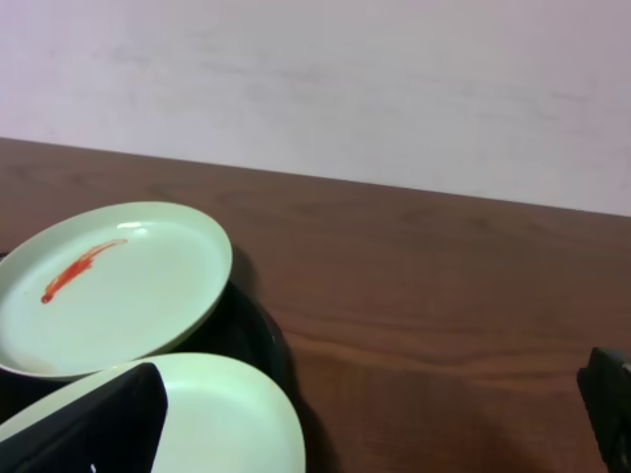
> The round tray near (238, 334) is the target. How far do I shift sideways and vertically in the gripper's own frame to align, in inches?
Go 4 inches left and 5 inches down.
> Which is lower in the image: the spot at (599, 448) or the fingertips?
The spot at (599, 448) is lower in the image.
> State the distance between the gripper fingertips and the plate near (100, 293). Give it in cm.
32 centimeters in a straight line.
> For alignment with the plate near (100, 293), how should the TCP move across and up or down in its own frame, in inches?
You'd move 8 inches left and 4 inches down.
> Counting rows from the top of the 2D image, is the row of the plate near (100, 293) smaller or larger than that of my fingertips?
The row number is smaller for the plate near (100, 293).
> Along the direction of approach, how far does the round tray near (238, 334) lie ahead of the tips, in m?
0.19 meters along the approach axis.
